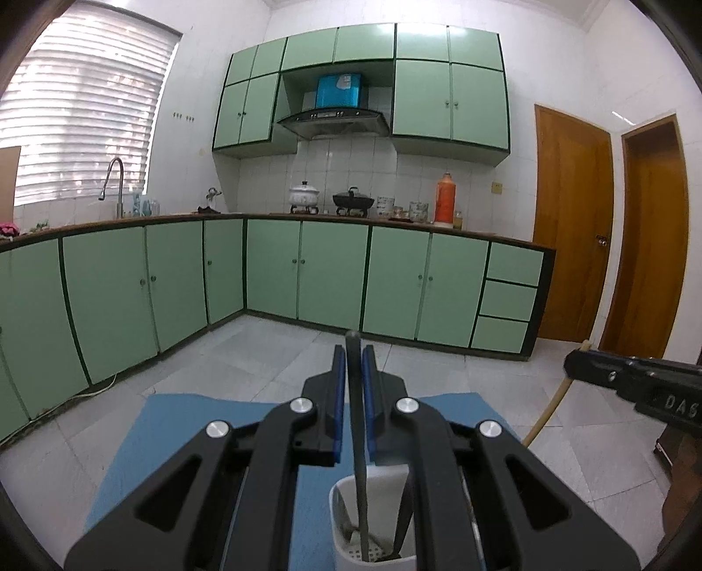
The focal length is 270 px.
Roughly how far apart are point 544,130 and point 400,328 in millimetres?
2022

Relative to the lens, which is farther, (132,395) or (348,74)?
(348,74)

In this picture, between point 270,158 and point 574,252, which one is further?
point 270,158

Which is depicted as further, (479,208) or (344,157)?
(344,157)

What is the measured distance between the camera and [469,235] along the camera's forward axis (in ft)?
4.709

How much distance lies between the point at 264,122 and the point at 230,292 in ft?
4.306

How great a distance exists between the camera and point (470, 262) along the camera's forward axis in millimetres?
1469

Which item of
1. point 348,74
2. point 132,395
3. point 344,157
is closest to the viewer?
point 132,395

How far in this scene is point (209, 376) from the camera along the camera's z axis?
1.170m

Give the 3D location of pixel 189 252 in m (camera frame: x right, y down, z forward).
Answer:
(-0.941, -0.212, 1.338)

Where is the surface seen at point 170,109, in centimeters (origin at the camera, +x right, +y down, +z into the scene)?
(-135.7, -133.1, 131.3)

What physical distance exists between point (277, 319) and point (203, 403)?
5.448 feet

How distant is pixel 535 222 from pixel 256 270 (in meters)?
2.189

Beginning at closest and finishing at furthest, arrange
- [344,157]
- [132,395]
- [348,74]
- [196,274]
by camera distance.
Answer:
[132,395] → [196,274] → [348,74] → [344,157]

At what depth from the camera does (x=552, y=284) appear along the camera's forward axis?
5.960 ft

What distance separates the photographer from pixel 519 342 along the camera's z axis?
1.484 metres

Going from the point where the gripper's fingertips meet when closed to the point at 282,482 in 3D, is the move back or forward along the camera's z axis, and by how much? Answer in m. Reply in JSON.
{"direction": "back", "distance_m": 0.079}

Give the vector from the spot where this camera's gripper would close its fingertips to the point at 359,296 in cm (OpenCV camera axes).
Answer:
(4.1, 0.9, 158.4)

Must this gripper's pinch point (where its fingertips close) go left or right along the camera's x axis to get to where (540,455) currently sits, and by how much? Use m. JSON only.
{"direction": "right", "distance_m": 0.769}

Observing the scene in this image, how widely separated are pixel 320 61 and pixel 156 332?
6.914ft

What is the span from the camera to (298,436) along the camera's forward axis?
2.80 inches

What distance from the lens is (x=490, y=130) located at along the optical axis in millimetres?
1320

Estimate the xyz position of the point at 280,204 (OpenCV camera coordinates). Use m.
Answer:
(-0.657, -0.763, 2.282)

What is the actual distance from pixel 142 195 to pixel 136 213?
0.140m

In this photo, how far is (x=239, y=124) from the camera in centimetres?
175.8

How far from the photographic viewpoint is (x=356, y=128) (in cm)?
179.2

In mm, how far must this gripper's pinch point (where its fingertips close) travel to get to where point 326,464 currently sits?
64
